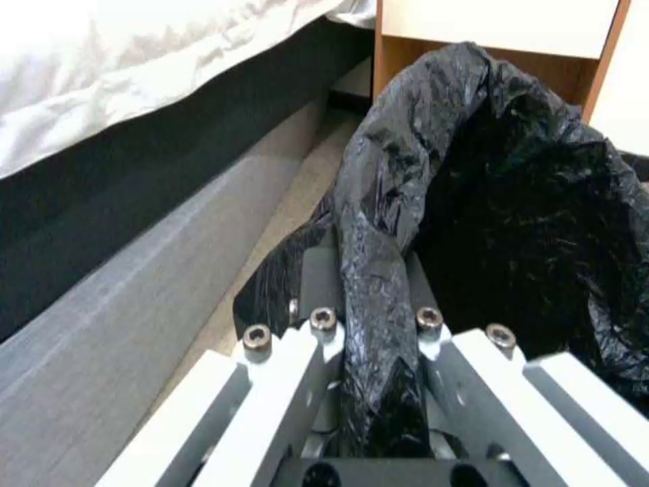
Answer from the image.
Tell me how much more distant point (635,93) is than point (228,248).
16.8 cm

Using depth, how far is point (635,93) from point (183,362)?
102.6 cm

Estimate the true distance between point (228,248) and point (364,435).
51.3 cm

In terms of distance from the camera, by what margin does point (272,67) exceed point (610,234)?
36.7 cm

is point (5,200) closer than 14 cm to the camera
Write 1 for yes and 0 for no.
0

